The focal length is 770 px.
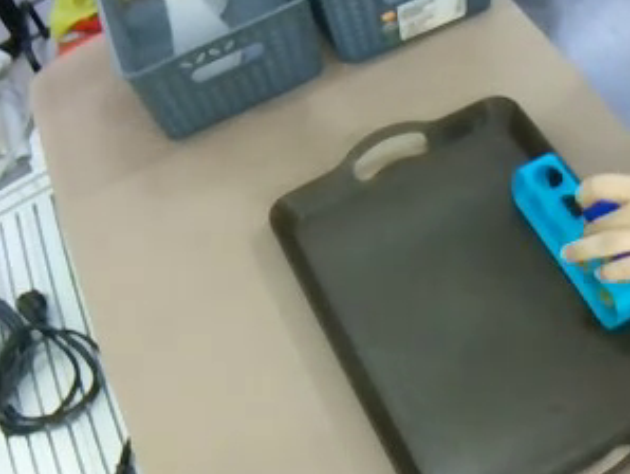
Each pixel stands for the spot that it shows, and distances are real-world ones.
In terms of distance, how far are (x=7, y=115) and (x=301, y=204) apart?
73.35 inches

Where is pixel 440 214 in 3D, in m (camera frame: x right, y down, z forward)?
(0.125, -0.023, 0.759)

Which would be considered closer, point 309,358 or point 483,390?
point 483,390

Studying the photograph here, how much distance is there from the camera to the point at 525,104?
2.666 ft

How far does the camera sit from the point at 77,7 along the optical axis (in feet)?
6.823

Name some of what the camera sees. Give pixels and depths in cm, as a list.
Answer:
- bench (267, 458): 67.6 cm

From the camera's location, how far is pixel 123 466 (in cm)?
83.6

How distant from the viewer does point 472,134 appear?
802 mm

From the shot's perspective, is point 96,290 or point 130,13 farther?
point 130,13

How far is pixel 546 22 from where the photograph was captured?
2102mm

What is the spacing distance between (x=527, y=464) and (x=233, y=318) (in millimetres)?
317

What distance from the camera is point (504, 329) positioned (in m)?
0.682

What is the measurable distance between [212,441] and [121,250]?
250 millimetres

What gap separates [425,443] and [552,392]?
0.120 m

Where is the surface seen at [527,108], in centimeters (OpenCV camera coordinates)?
(22.9, -14.2, 81.0)

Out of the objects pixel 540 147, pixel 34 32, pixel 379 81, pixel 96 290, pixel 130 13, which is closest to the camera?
pixel 540 147

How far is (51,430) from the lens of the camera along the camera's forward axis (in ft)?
2.936

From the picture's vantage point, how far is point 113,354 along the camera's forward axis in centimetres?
76.9
